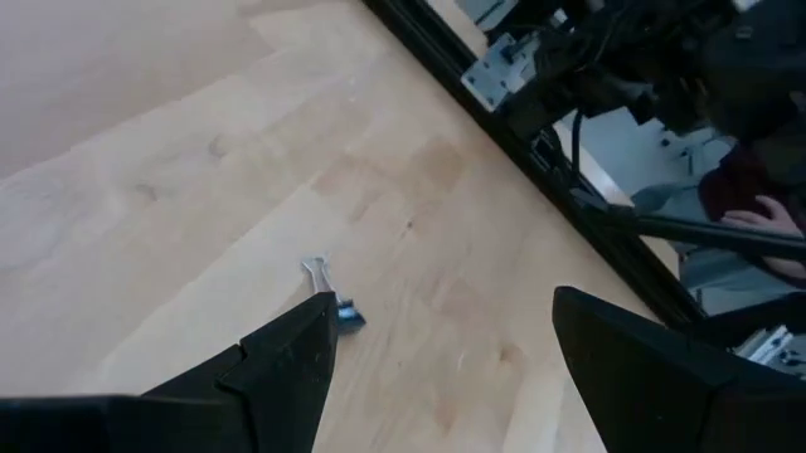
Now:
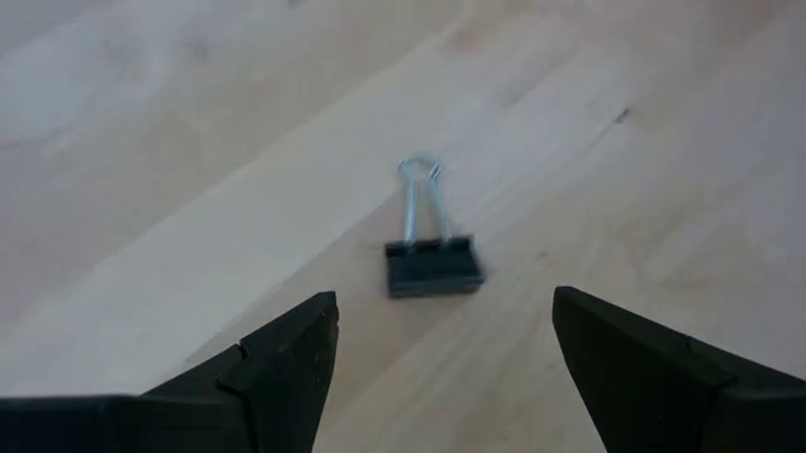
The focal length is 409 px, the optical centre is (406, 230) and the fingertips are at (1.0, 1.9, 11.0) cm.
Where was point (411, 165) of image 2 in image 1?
[310, 262]
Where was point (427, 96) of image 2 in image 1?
[309, 219]
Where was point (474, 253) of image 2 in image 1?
[355, 308]
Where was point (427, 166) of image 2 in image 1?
[319, 262]
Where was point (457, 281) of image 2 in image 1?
[351, 323]
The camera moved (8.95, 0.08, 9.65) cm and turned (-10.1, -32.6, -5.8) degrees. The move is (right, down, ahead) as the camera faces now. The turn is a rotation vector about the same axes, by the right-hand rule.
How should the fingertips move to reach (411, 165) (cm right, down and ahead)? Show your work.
In image 1: (310, 262)
Lens distortion: small
Without the rotation = (310, 262) rotated by (10.1, 32.6, 5.8) degrees = (551, 190)
Disparity in x = 551 − 411 = 140 px
Pixels from centre = 551 − 406 = 145 px
Depth = (focal length × move right − pixels from centre × move ahead) / disparity = (409 × 8.95 − 145 × 9.65) / 140 = (3660.55 − 1399.25) / 140 = 2261.3 / 140 = 16.2 cm
Right of the camera = (x − centre x) × depth / focal length = (411 − 406) × 16.2 / 409 = 0.2 cm
Down from the camera = (y − centre y) × depth / focal length = (165 − 230) × 16.2 / 409 = -2.6 cm
From the fingertips = (right, down, depth) − fingertips = (0.2, -2.6, 16.2) − (1.0, 1.9, 11.0) = (-0.8, -4.5, 5.2) cm
Is that point where the fingertips would close? no
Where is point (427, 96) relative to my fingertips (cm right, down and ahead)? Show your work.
In image 1: (309, 219)
Lens distortion: small
Without the rotation = (309, 219) rotated by (10.1, 32.6, 5.8) degrees = (555, 144)
Disparity in x = 555 − 427 = 128 px
Pixels from centre = 555 − 406 = 149 px
Depth = (focal length × move right − pixels from centre × move ahead) / disparity = (409 × 8.95 − 149 × 9.65) / 128 = (3660.55 − 1437.85) / 128 = 2222.7 / 128 = 17.4 cm
Right of the camera = (x − centre x) × depth / focal length = (427 − 406) × 17.4 / 409 = 0.9 cm
Down from the camera = (y − centre y) × depth / focal length = (96 − 230) × 17.4 / 409 = -5.7 cm
From the fingertips = (right, down, depth) − fingertips = (0.9, -5.7, 17.4) − (1.0, 1.9, 11.0) = (-0.1, -7.6, 6.4) cm
Is that point where the fingertips would close? no
